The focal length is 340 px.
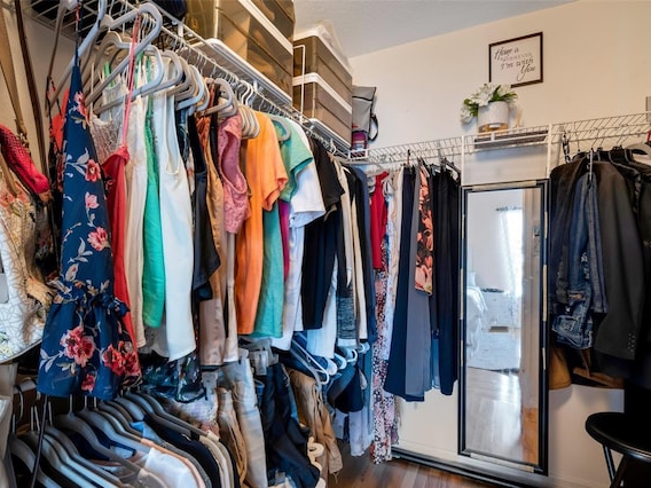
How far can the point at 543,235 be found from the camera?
1.58m

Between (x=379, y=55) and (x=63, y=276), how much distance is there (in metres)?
2.21

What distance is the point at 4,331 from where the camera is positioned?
52 centimetres

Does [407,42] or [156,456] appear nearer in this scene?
[156,456]

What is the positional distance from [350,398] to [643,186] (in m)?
1.53

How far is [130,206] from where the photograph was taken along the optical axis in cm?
70

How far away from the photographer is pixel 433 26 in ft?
6.39

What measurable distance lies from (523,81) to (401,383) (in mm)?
1705

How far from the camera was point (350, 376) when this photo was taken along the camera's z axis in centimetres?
150

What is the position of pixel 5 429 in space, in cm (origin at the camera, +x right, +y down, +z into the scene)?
(-54, 31, 57)

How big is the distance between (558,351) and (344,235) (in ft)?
4.11

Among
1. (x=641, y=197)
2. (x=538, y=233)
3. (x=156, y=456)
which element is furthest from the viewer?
(x=538, y=233)

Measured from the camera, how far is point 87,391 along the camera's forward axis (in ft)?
1.78

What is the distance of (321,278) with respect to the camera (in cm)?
118

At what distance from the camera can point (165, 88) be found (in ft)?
2.46

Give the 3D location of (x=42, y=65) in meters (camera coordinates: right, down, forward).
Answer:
(-0.81, -0.51, 0.96)

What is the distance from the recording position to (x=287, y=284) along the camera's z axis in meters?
1.07

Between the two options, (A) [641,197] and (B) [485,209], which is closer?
(A) [641,197]

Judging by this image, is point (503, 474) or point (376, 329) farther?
point (503, 474)

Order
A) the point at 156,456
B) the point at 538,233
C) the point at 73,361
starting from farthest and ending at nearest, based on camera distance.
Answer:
the point at 538,233, the point at 156,456, the point at 73,361

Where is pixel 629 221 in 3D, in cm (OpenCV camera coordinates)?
(121, -9, 135)

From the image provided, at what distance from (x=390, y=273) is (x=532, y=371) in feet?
2.85

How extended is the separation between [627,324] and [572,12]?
5.19 ft
